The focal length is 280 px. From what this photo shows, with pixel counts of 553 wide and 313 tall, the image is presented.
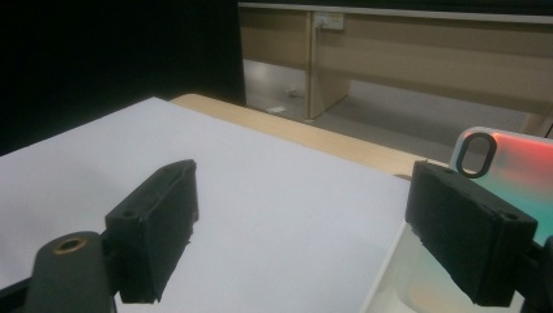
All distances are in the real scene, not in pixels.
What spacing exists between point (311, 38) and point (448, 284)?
165.3cm

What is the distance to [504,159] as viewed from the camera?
0.611 ft

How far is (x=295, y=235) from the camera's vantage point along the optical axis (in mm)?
294

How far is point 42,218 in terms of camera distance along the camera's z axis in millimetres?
328

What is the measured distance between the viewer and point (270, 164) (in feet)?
1.321

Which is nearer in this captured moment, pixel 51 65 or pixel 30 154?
pixel 30 154

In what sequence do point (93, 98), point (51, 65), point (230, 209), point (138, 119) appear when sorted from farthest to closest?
1. point (93, 98)
2. point (51, 65)
3. point (138, 119)
4. point (230, 209)

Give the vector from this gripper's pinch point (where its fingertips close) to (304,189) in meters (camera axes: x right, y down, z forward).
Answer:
(0.027, 0.031, 0.242)

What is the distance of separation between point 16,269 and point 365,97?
2.270m

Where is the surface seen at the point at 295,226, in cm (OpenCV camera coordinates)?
(2.1, 7.3, 30.4)

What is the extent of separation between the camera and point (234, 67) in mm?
1490

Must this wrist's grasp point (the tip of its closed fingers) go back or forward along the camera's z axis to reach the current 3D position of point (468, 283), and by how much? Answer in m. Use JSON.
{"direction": "back", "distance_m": 0.039}

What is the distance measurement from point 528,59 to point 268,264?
1.488 meters

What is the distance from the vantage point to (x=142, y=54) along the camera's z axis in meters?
1.330

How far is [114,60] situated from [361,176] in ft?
4.148

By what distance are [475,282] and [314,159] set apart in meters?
0.339

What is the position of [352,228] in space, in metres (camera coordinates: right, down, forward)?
(0.081, 0.074, 0.297)

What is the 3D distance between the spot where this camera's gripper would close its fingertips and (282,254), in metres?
0.183

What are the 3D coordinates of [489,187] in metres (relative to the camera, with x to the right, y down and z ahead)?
(0.146, 0.020, 0.192)

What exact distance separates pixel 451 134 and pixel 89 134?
6.151 ft

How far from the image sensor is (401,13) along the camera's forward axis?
4.319 feet

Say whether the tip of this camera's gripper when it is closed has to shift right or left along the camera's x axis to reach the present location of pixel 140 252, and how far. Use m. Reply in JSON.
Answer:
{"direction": "left", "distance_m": 0.040}

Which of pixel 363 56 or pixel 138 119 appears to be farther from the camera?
pixel 363 56

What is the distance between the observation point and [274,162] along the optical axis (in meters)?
0.406

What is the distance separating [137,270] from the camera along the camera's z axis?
66mm

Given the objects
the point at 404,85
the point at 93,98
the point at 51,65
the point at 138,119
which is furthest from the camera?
the point at 404,85

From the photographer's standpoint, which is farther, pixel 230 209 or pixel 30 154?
pixel 30 154
